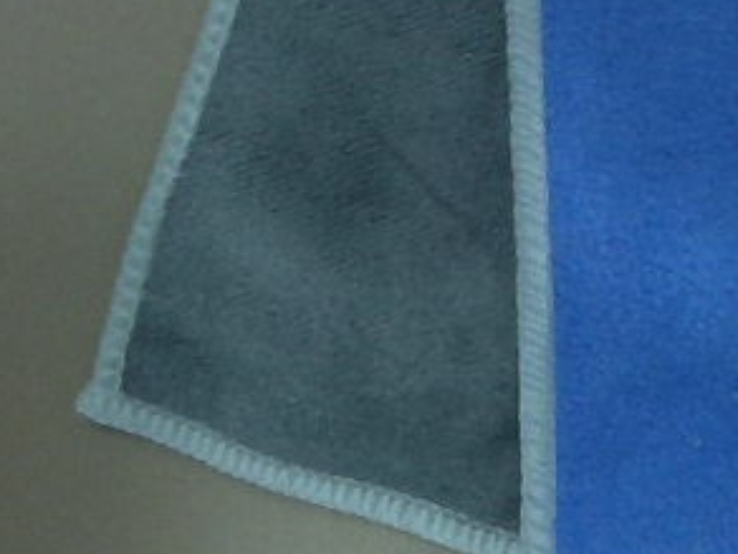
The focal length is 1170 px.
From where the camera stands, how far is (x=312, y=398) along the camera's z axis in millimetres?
229

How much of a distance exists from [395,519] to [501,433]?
2.8 cm

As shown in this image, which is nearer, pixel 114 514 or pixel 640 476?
pixel 640 476

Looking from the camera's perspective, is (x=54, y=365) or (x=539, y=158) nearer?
(x=539, y=158)

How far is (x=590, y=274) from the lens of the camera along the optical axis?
214 millimetres

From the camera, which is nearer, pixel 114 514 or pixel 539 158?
pixel 539 158

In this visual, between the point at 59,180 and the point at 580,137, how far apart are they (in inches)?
3.97

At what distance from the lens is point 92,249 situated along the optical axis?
9.18 inches

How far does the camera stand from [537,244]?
0.706 ft

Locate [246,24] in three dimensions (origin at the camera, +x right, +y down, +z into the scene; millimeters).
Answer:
(-23, -49, 225)

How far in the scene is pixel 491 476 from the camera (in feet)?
0.751

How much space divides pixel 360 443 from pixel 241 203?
52mm

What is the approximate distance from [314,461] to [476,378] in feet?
0.119

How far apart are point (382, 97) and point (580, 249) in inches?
1.88

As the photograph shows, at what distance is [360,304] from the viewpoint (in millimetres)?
226

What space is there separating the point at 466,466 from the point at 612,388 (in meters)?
0.034

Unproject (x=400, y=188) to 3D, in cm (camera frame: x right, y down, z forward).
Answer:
(0.6, -1.7, 22.5)

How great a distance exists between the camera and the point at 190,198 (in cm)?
23.0

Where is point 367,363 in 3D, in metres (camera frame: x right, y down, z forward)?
(0.000, 0.016, 0.226)

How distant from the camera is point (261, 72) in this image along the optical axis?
226mm

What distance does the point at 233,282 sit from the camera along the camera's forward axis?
9.02 inches
